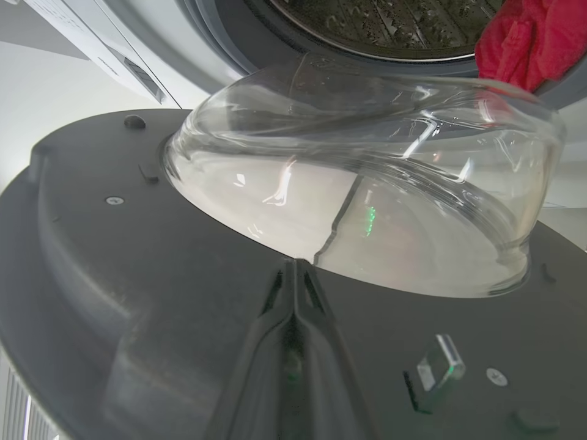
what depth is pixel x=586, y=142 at 0.276 metres.
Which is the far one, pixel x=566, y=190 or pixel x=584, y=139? Pixel x=566, y=190.
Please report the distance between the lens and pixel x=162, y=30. 0.260 metres.
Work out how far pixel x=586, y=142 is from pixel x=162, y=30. 0.390 metres.
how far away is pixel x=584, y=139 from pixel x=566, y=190 0.122 metres.
